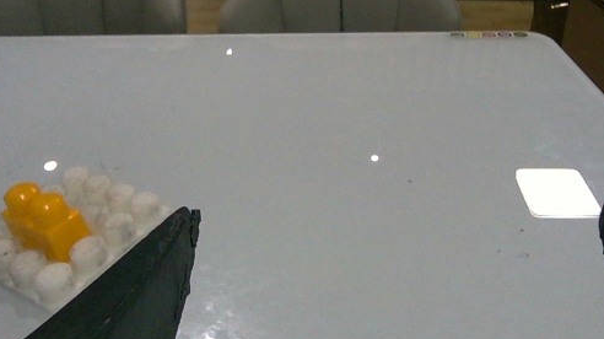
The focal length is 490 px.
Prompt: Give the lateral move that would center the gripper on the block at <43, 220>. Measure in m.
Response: left: 0.244

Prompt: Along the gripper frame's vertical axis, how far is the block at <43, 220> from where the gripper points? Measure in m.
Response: down: 0.206

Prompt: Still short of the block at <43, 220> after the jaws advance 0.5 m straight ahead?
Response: no

